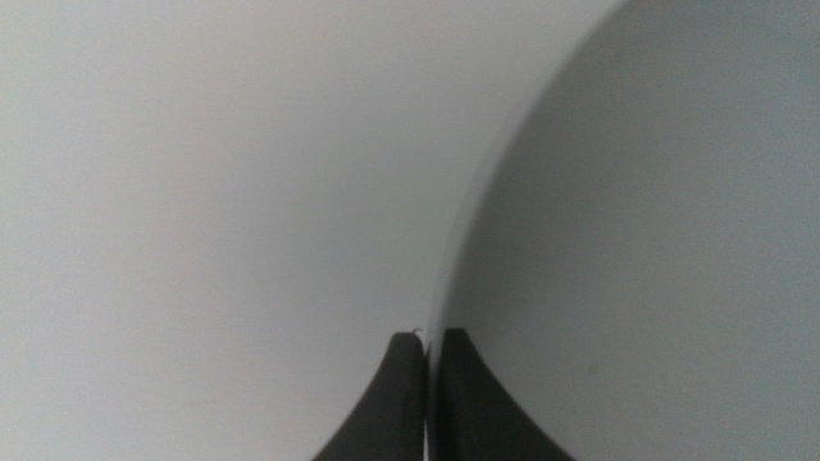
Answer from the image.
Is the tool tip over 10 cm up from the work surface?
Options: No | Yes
No

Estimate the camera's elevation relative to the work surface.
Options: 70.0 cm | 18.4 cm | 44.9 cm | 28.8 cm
18.4 cm

